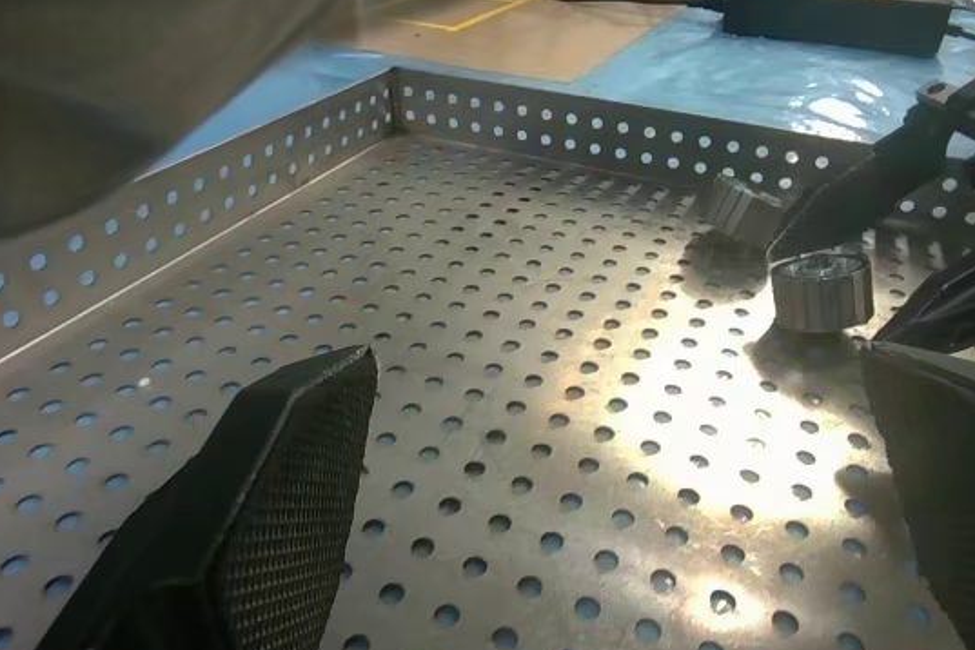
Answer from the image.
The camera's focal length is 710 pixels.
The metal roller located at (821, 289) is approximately 3 cm in width.
